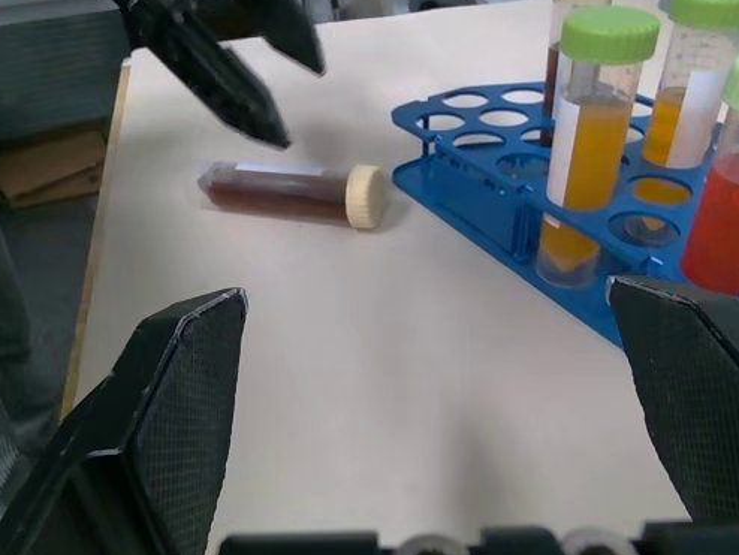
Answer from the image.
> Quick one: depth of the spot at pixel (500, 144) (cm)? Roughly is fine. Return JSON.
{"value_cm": 30}
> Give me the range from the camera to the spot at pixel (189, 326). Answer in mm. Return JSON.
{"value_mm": 80}
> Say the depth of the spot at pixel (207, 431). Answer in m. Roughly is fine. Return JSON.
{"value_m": 0.08}
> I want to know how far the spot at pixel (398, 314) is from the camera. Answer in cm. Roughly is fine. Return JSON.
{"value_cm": 27}
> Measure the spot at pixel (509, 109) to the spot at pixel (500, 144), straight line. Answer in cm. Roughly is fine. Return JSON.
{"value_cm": 4}
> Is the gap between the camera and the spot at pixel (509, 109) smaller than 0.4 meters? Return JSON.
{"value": true}
